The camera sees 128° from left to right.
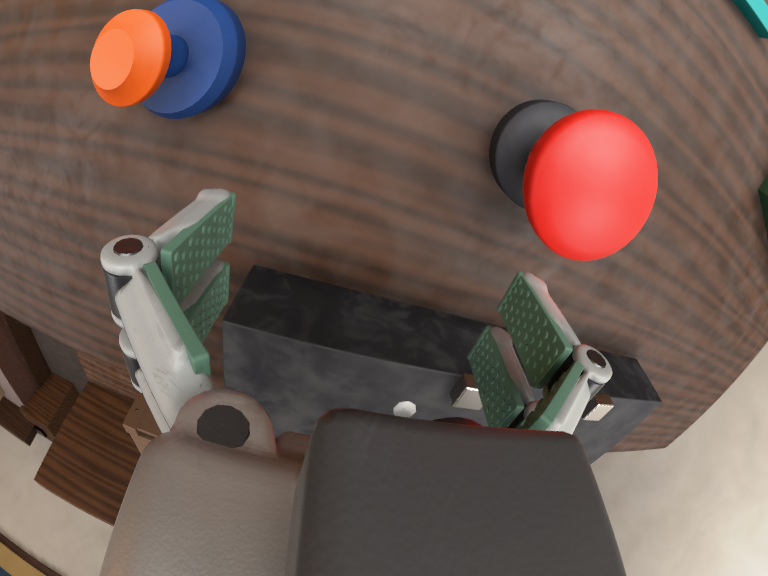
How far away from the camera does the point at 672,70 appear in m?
0.201

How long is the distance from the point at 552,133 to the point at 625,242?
0.096 m

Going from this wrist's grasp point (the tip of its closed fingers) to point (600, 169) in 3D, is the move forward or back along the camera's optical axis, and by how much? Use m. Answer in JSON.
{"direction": "forward", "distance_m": 0.032}

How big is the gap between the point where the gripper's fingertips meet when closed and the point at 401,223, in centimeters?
18.2

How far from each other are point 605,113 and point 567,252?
95 mm

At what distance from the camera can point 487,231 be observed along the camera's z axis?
0.311 metres

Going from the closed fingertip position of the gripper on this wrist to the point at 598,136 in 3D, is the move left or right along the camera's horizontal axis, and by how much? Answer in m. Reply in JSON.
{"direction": "right", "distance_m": 0.129}

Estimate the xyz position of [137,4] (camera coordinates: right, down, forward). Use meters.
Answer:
(-0.220, -0.253, 0.172)

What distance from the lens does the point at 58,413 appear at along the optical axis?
1620mm

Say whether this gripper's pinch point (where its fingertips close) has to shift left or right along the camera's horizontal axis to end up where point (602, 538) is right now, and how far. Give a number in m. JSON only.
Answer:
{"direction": "right", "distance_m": 0.028}

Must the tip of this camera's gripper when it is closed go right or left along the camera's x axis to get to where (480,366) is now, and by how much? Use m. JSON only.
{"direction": "right", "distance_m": 0.049}

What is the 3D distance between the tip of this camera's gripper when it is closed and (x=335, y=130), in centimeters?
18.0

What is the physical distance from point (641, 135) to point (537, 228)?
0.096 meters

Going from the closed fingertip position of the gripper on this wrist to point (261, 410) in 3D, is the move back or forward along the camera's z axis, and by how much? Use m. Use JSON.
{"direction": "back", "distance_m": 0.086}

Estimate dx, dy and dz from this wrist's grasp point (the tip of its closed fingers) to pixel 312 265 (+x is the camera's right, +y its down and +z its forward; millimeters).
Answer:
(-64, -21, 196)

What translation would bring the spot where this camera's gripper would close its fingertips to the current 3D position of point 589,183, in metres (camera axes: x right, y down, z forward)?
(0.129, -0.061, 0.037)

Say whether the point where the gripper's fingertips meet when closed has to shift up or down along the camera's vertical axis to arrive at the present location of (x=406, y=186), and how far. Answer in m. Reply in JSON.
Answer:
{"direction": "up", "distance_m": 0.087}

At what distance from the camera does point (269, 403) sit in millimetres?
319

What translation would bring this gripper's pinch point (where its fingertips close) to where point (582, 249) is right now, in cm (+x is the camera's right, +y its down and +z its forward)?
(13.7, -2.4, 6.3)

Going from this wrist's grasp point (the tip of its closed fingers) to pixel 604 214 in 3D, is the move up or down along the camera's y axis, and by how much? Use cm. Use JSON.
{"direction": "up", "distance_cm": 4.6}
